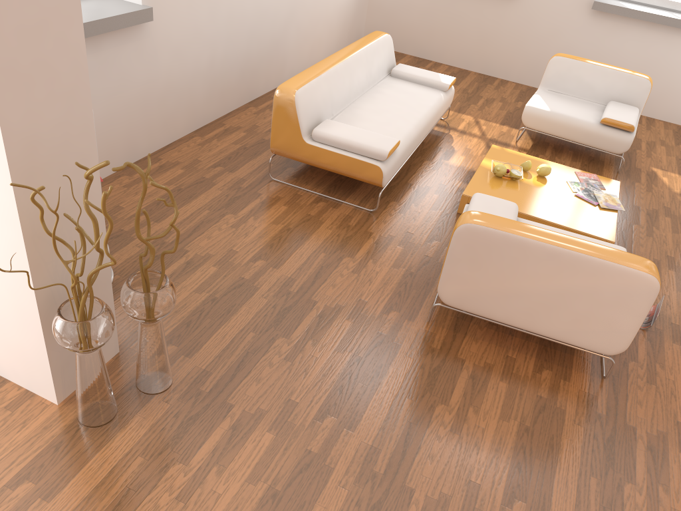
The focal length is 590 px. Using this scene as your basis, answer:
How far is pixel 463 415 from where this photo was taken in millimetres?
2574

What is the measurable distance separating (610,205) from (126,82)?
10.9 ft

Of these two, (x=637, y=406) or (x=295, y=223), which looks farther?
(x=295, y=223)

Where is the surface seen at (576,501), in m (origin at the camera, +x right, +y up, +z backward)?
(0.92, -0.96, -2.29)

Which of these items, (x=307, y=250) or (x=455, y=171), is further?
(x=455, y=171)

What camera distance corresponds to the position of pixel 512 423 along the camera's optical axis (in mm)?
2574

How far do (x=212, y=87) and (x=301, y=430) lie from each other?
3.10 meters

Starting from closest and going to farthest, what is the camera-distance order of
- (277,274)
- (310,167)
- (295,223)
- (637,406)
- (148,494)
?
(148,494), (637,406), (277,274), (295,223), (310,167)

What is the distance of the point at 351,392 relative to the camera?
2.59 meters

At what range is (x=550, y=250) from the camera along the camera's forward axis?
102 inches

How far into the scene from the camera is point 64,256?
2088mm

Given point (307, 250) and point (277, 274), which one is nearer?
point (277, 274)

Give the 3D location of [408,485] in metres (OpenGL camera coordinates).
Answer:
(0.26, -0.88, -2.25)

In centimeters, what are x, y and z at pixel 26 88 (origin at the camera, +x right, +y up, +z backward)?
(-91, 48, -171)

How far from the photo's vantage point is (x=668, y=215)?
14.7 feet

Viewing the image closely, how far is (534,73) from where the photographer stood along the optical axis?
6.64 metres

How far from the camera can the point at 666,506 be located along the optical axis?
233cm

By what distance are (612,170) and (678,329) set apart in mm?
2109

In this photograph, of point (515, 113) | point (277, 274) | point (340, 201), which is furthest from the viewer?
point (515, 113)

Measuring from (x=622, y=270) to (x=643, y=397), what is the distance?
72cm

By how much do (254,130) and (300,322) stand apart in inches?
89.9

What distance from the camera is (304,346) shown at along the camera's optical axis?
279 cm

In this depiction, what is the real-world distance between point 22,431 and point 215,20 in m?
3.21
